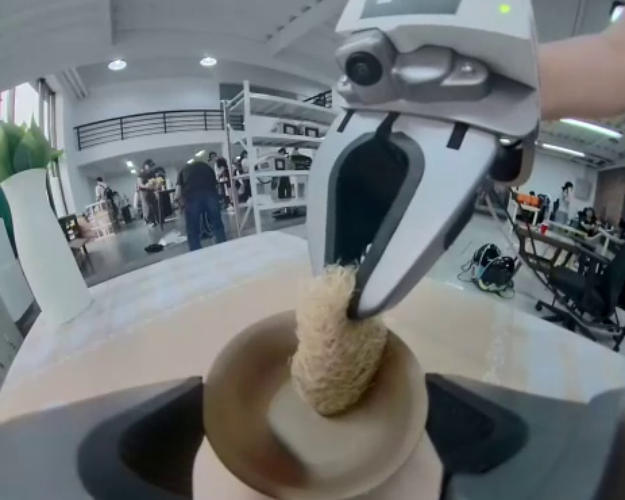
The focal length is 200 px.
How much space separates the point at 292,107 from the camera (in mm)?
2278

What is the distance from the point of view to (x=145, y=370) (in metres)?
0.136

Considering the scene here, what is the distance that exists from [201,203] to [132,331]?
2.092 metres

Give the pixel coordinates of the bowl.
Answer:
(293, 454)

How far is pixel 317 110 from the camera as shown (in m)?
2.400

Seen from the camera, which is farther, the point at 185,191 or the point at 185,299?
the point at 185,191

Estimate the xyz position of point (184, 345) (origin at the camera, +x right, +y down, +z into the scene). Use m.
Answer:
(-0.131, 0.092, 0.171)

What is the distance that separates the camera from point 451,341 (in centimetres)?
16.5

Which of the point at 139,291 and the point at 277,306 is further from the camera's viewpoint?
the point at 139,291

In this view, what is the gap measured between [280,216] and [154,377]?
132.02 inches

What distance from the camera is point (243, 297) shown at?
9.96 inches

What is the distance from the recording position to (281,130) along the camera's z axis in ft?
7.467

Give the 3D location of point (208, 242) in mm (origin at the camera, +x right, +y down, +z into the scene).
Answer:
(-1151, -103, 2141)

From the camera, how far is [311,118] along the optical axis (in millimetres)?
2786

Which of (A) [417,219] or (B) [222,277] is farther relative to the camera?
(B) [222,277]

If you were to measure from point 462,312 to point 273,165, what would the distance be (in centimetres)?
246.9

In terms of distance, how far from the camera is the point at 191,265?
0.359 meters

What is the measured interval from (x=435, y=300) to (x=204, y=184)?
226.8 cm
